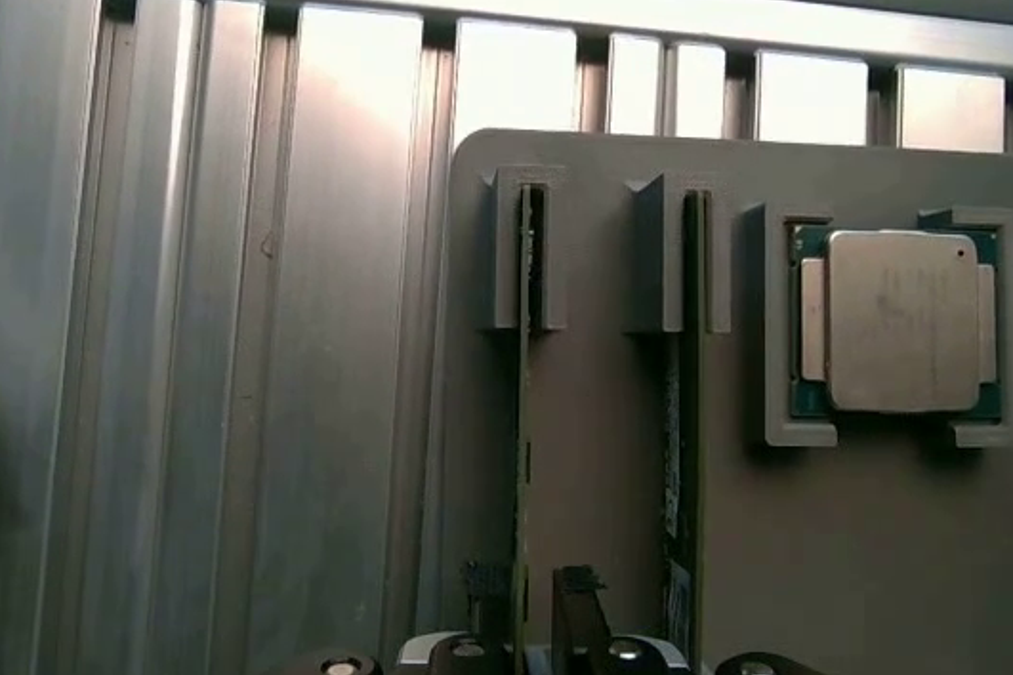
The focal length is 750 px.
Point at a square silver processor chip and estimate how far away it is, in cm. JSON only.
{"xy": [903, 288], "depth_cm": 17.6}
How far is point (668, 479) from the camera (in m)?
0.18
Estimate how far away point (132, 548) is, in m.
0.18
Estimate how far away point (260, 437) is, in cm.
18.4
